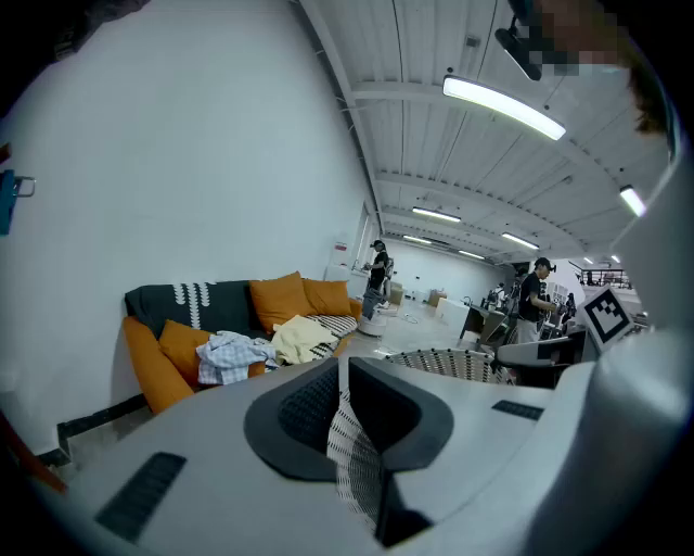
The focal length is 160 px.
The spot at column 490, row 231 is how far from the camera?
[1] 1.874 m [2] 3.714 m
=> [2]
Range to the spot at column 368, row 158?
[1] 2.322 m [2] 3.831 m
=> [1]
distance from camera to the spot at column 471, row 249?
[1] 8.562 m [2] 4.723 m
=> [2]
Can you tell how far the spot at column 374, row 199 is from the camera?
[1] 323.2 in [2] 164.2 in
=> [2]
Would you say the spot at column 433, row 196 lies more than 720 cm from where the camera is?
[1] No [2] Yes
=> [1]
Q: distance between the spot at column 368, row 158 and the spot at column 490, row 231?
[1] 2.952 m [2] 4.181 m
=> [2]
